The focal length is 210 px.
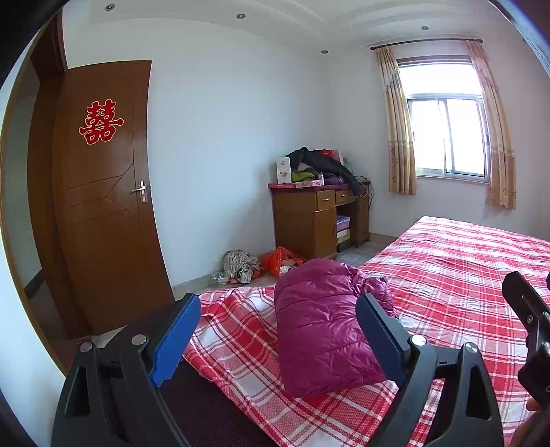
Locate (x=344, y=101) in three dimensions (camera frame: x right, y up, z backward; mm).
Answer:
(892, 1758, -2285)

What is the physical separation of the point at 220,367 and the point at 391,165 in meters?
2.46

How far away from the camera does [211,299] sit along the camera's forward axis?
1.670 ft

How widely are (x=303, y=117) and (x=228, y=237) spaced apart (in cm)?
160.2

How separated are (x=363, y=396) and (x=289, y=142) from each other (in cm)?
225.1

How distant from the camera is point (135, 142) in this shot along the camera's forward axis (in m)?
1.05

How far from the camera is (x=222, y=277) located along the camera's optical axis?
1718 millimetres

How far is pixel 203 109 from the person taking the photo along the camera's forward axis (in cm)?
145.5

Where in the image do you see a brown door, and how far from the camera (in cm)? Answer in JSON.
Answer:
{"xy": [103, 206], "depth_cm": 98.2}

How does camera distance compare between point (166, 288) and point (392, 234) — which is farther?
point (392, 234)

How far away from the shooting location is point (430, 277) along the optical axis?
505mm

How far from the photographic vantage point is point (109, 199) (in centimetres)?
100.3

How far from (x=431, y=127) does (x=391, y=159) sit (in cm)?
68.4

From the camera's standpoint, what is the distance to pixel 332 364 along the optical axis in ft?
0.79

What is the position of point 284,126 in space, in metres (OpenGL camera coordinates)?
(0.079, 1.152, -2.024)

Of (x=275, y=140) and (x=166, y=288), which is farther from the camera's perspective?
(x=275, y=140)

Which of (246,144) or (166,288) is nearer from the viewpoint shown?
(166,288)

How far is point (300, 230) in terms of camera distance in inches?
75.20

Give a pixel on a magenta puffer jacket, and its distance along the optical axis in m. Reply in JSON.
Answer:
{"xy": [320, 327], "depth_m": 0.304}
